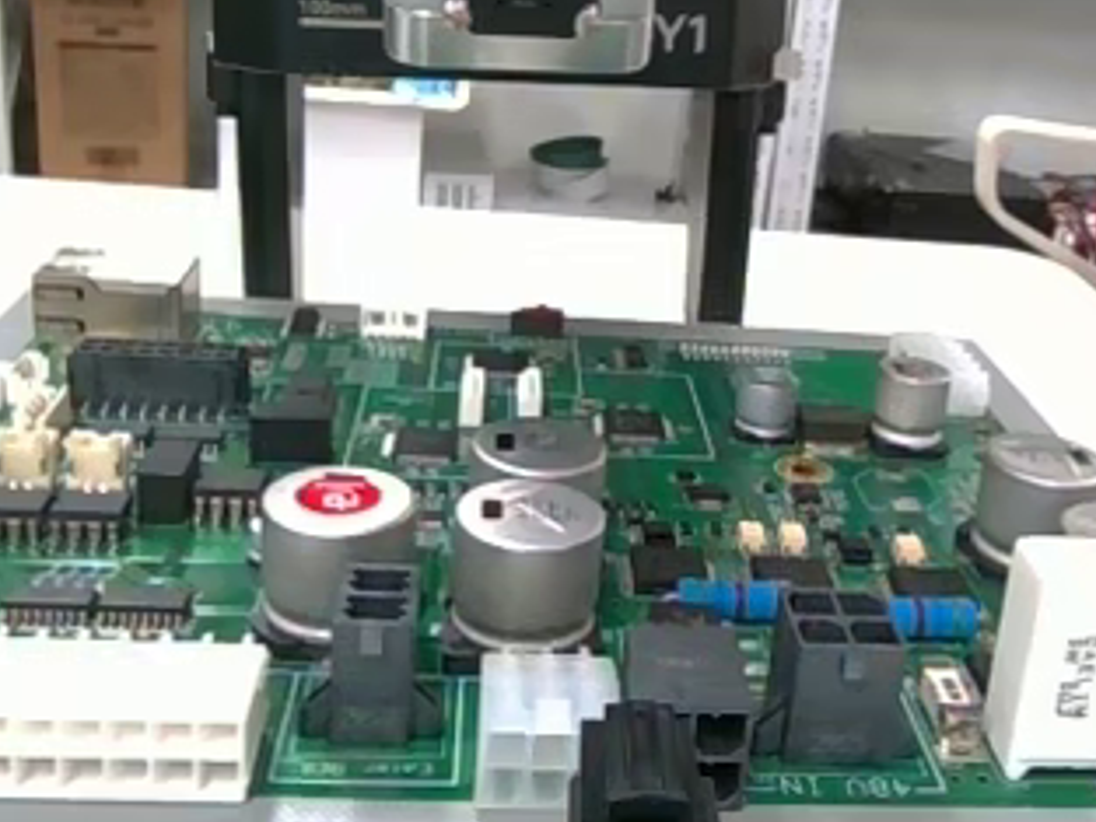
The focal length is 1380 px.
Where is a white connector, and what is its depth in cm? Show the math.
Location: (526, 722)
Endpoints: (543, 806), (551, 656)
Span in the image = sqrt((551 - 543)^2 + (806 - 656)^2) = 150 px
Physical span: about 1.7 cm
Depth = focal length * physical span / span in the image = 1380 * 1.7 / 150 = 15.6 cm
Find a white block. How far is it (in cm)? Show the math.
Location: (1076, 645)
Endpoints: (1054, 767), (1095, 540)
Span in the image = sqrt((1095 - 1054)^2 + (767 - 540)^2) = 231 px
Physical span: about 2.8 cm
Depth = focal length * physical span / span in the image = 1380 * 2.8 / 231 = 16.7 cm
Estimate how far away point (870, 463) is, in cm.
24.7
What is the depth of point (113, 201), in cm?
84.0
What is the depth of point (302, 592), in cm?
17.2
